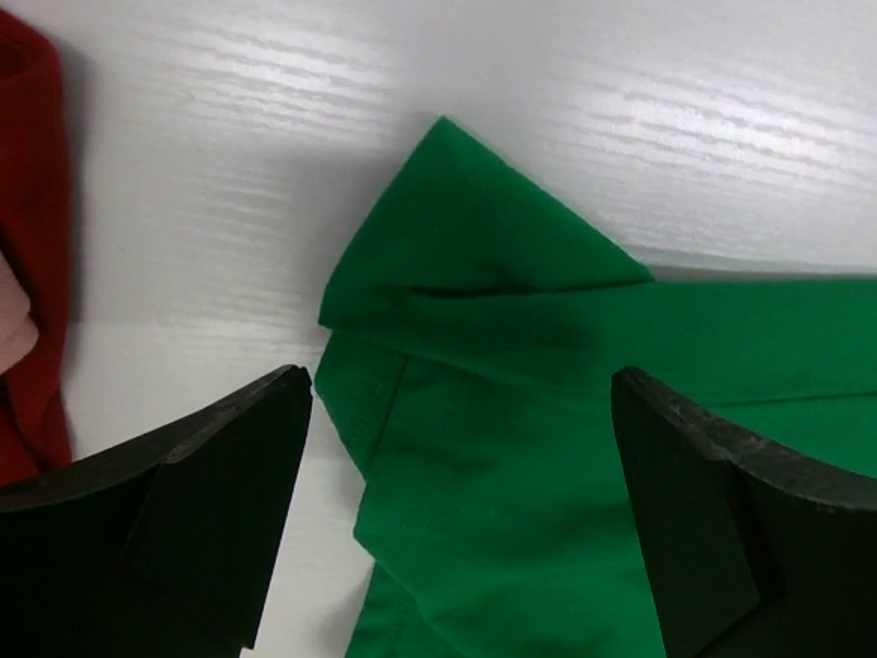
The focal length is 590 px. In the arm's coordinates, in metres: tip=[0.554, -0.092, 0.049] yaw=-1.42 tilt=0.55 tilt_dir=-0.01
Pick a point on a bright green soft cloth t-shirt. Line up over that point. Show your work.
Bright green soft cloth t-shirt: pixel (484, 314)
Going straight down, the gripper lands at: (458, 349)
Gap right in the picture ≈ 0.008 m
Gap up in the picture ≈ 0.010 m
Picture right, in the arm's axes = (cos(yaw), sin(yaw)) = (cos(-1.42), sin(-1.42)) = (0.150, -0.989)
Picture up, in the arm's axes = (-sin(yaw), cos(yaw)) = (0.989, 0.150)
Move = gap right · picture right + gap up · picture up = 0.008 · (0.150, -0.989) + 0.010 · (0.989, 0.150) = (0.011, -0.006) m
New position = tip + move = (0.554, -0.092) + (0.011, -0.006) = (0.565, -0.098) m
Length of the move = √(0.011² + (-0.006)²) = 0.013 m
Already lined up (within 0.02 m)? 0.013 < 0.02, so yes
